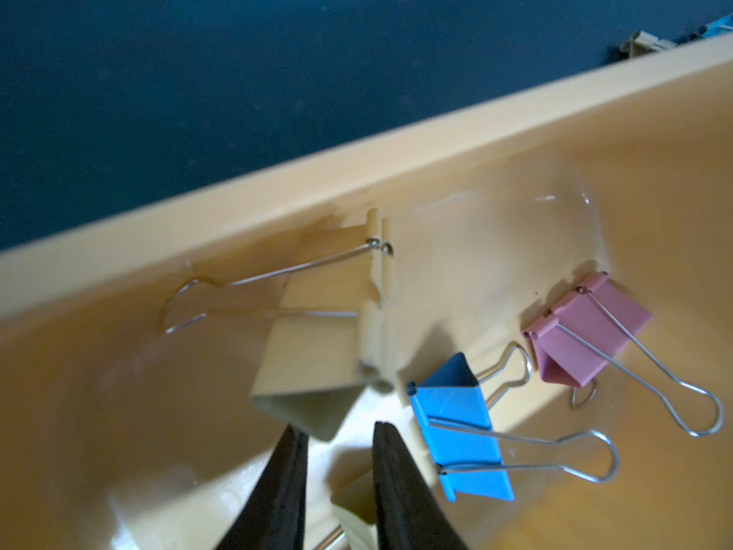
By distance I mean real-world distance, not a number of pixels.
distance from the spot at pixel x=610, y=519 to the spot at pixel x=14, y=43 is roughly 266 mm
Of the spot at pixel x=14, y=43 and the spot at pixel x=610, y=519, the camera is closer to the spot at pixel x=14, y=43.
The distance from the camera to the spot at pixel x=455, y=68 is 120 mm.
Measured in 3D, the distance from the spot at pixel x=455, y=68 to the spot at pixel x=227, y=140 is 90 mm.
As the crow flies, the spot at pixel x=116, y=49 to the spot at pixel x=98, y=410 is 95 mm.
From the lens, the spot at pixel x=227, y=140 is about 90 mm away.
The estimated depth of the spot at pixel x=122, y=181 from the camera is 80 mm.
